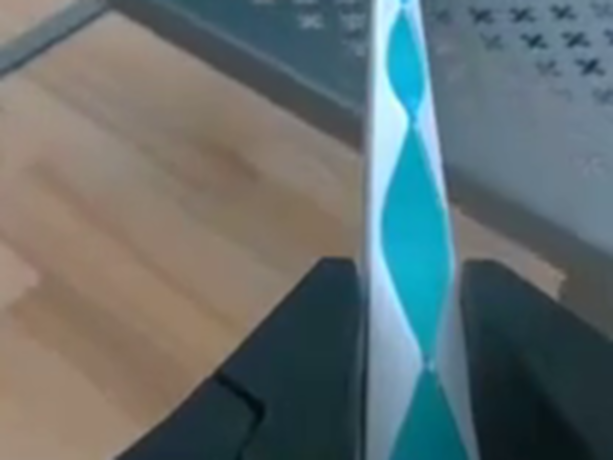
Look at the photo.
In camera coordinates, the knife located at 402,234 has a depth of 4.2 in.
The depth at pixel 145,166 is 16.5 in.
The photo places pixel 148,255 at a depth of 15.3 in.
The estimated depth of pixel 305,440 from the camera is 2.6 in.
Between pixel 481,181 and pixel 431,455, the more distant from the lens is pixel 481,181.
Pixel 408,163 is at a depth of 4.4 in.
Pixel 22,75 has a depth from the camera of 17.9 in.
